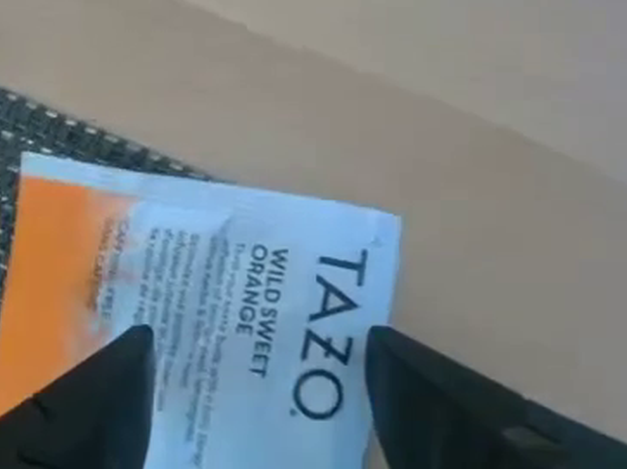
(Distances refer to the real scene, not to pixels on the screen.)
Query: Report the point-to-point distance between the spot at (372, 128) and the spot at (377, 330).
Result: 0.043m.
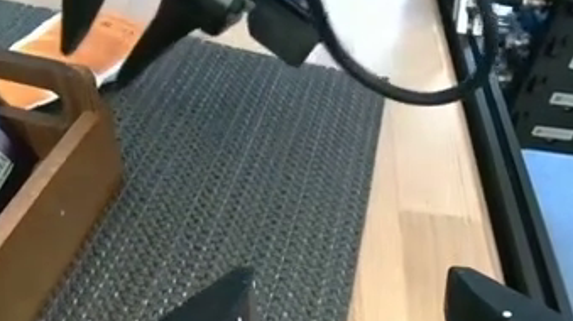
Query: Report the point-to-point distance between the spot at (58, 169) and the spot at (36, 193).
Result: 0.015m.
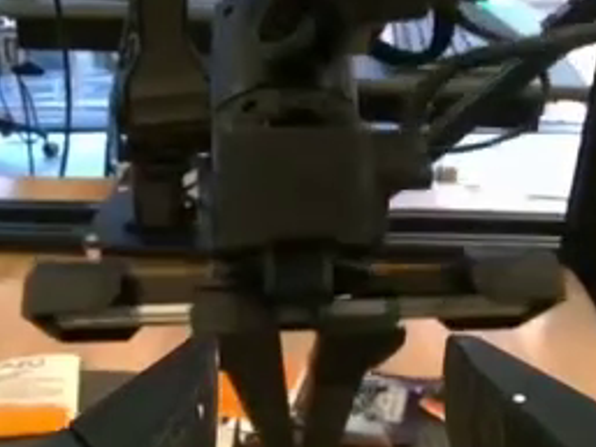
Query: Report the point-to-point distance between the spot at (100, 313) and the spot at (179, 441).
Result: 0.178m.
